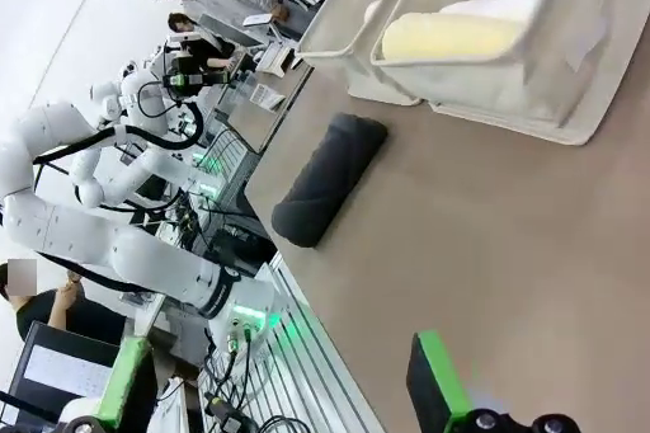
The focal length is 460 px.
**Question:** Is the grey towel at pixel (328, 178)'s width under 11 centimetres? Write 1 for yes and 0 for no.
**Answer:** 1

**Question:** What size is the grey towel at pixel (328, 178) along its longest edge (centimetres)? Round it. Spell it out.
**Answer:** Twenty-one centimetres.

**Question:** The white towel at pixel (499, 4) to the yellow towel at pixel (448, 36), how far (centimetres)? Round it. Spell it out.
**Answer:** Nine centimetres.

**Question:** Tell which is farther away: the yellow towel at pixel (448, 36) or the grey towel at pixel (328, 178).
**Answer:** The grey towel.

